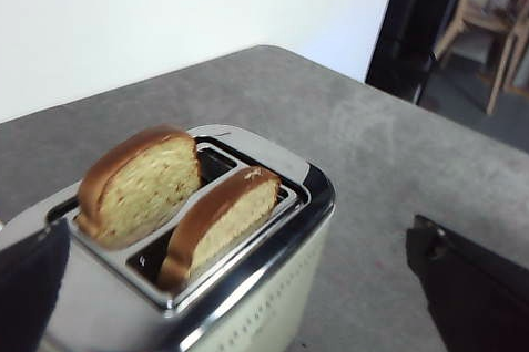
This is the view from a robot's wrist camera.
### The toaster: does the gripper go up or down in its camera picture to point straight at it?
down

### Tell me the sideways offset of the bread located at x=138, y=184 relative to the end effector.
2.9 inches left

### left/right distance from the fingertips to the toaster
2.6 inches left

### How far away along the pointing direction is the toaster from the gripper fingertips?
about 4.5 inches

### What is the depth gap between the gripper fingertips and the bread located at x=138, y=184, along the approach direction only?
about 8.4 inches

